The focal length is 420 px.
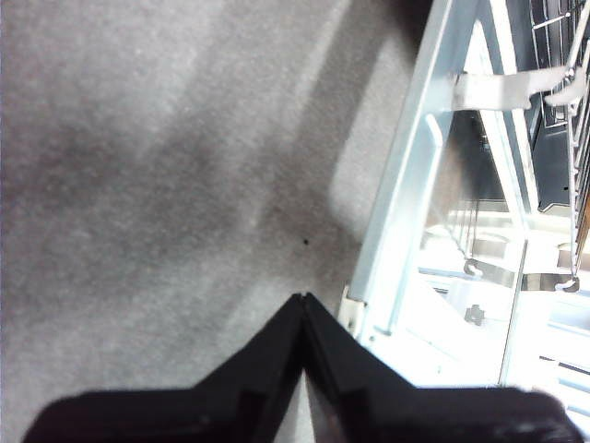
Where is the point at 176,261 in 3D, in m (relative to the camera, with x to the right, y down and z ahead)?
(-0.041, 0.013, 0.136)

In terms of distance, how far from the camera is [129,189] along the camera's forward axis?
12.0cm

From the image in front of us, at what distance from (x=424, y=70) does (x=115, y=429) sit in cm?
12.9

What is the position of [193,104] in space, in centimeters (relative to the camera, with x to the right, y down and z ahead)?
(-3.4, -3.7, 13.2)

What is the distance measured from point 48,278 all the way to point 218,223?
0.055 m

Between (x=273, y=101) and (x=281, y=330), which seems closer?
(x=281, y=330)

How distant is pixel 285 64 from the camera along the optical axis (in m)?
0.163

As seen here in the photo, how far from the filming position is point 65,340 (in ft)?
0.366

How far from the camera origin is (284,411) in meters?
0.093

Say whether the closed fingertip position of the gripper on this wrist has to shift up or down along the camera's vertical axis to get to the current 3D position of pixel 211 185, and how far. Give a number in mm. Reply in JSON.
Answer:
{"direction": "up", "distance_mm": 42}

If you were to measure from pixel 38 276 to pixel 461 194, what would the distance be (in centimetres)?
31.6

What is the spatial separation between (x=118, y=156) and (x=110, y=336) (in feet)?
0.169

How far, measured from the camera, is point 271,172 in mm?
165

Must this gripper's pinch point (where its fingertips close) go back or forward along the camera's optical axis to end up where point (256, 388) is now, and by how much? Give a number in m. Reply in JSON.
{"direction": "back", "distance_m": 0.045}

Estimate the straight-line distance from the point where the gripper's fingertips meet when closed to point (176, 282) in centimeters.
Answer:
4.5

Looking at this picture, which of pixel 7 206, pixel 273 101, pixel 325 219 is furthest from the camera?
pixel 325 219

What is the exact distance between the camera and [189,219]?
13.7cm

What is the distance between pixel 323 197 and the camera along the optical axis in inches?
7.67

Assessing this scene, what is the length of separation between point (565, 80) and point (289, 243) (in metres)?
0.154

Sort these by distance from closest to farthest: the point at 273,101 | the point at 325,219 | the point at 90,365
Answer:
the point at 90,365 → the point at 273,101 → the point at 325,219

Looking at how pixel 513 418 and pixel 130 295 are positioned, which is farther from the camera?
pixel 130 295

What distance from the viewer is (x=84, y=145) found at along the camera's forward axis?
108mm

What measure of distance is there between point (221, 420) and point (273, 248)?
0.395ft

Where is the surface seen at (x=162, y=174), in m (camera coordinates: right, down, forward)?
(-0.042, -0.014, 0.127)

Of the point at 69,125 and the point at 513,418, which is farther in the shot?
the point at 69,125

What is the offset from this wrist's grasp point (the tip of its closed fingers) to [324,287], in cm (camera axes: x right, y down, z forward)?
(1.0, 0.3, 8.3)

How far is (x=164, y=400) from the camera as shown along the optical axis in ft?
0.184
